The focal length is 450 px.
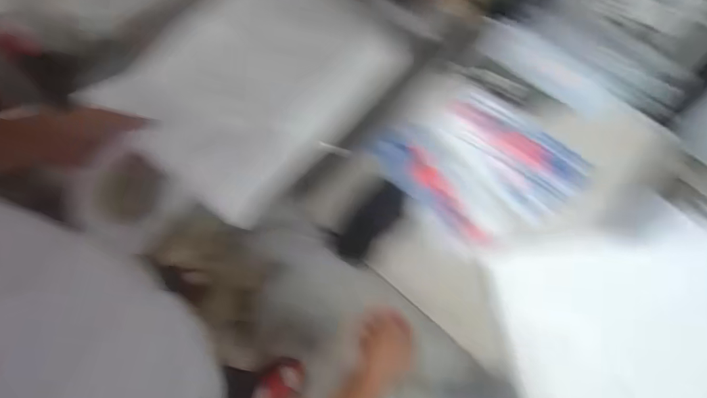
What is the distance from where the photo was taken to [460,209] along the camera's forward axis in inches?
30.10

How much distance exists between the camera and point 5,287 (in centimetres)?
25.9

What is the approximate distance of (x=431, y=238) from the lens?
743 mm

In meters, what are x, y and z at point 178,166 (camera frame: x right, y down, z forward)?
(-0.249, -0.046, 0.644)

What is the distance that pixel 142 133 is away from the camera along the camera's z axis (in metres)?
0.636

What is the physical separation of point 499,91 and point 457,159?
0.172 m

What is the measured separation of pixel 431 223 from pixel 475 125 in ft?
0.657

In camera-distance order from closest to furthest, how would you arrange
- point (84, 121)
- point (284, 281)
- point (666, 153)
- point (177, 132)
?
1. point (84, 121)
2. point (177, 132)
3. point (666, 153)
4. point (284, 281)

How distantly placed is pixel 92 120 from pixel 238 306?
927 mm

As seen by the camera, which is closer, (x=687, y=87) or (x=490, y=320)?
(x=490, y=320)

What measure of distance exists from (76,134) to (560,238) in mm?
730

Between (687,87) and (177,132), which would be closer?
(177,132)

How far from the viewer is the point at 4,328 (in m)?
0.243

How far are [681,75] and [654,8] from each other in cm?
12.4

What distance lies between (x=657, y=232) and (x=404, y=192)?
0.404 meters

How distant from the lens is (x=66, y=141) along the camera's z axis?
57.8 centimetres

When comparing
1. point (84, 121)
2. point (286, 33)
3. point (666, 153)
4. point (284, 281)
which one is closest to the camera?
point (84, 121)

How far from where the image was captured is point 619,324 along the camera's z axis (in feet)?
2.307

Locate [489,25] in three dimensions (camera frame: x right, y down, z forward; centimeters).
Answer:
(27.5, -35.2, 92.4)

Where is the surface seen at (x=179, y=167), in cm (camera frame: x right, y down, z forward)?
(-24.7, -4.4, 64.5)

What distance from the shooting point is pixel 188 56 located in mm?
728

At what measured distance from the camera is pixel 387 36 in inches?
28.29

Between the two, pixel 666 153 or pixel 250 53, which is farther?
pixel 666 153
